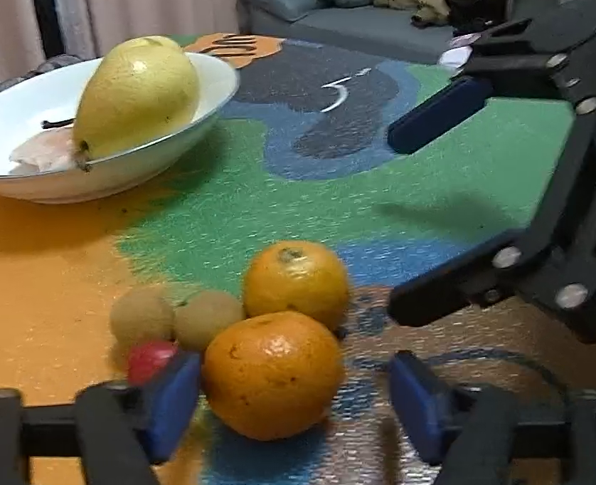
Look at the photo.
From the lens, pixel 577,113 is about 15.7 centimetres away.
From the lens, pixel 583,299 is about 11.5 centimetres away.
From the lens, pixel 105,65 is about 25.6 centimetres away.
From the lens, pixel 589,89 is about 15.9 centimetres away.
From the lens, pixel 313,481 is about 14.9 centimetres away.
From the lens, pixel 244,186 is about 29.1 centimetres away.
